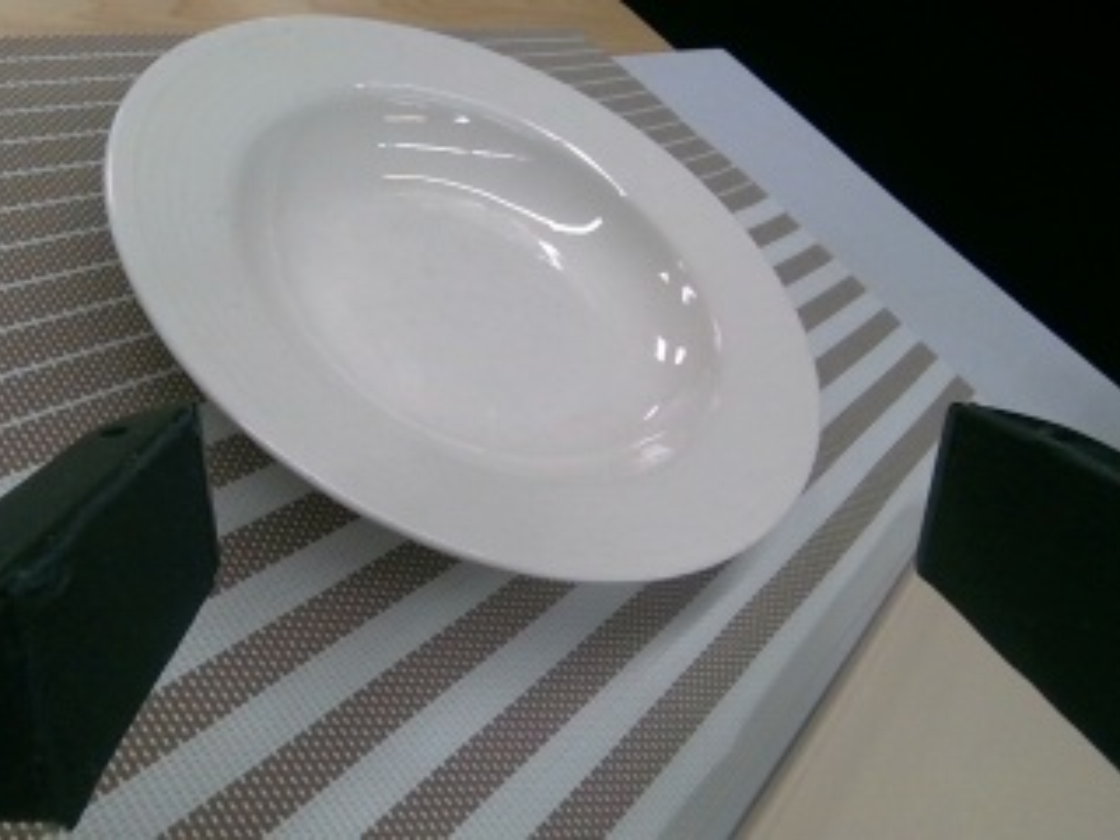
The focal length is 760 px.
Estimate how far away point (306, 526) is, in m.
0.181
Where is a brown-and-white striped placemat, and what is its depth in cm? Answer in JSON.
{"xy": [407, 694], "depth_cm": 16.6}
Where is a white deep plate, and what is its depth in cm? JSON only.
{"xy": [456, 292], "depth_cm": 24.5}
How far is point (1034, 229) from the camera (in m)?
0.652
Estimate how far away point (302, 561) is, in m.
0.175
